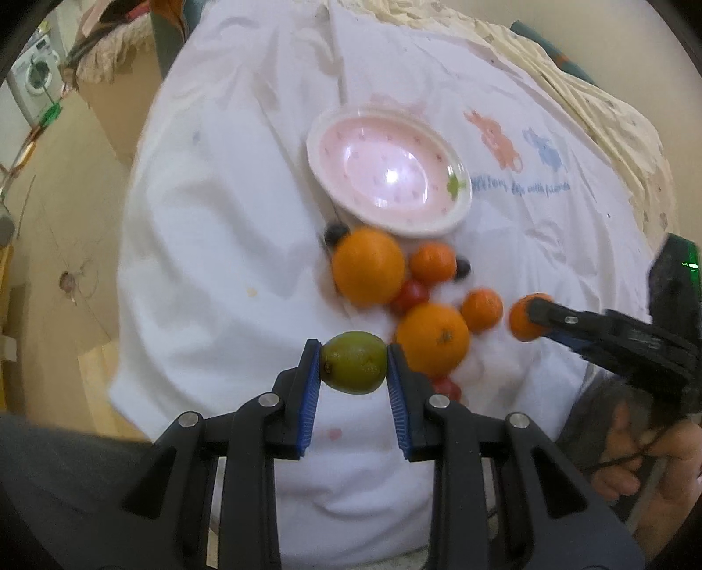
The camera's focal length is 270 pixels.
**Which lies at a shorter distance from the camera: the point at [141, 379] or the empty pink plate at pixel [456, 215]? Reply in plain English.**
the point at [141, 379]

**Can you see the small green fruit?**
Yes.

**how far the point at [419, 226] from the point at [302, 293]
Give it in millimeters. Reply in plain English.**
Looks like 134 mm.

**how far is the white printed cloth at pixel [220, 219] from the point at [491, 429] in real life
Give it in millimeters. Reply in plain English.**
The distance is about 230 mm.

